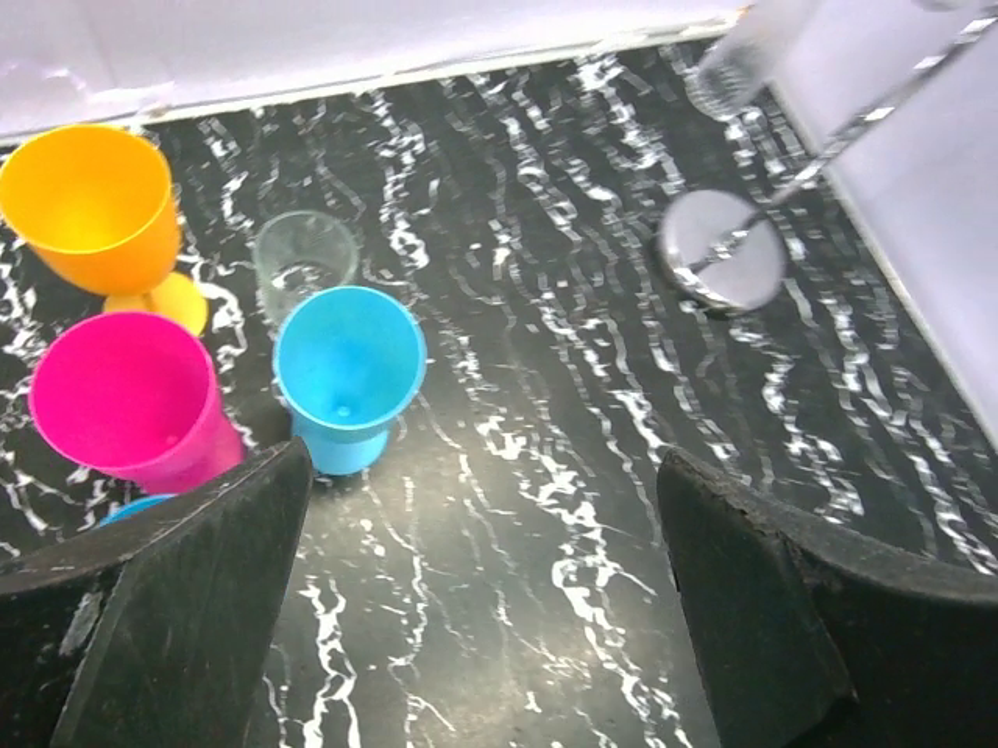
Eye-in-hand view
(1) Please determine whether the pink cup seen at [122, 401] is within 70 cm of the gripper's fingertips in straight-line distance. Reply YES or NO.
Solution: YES
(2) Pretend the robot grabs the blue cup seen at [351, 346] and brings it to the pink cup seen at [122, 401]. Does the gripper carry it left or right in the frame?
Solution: left
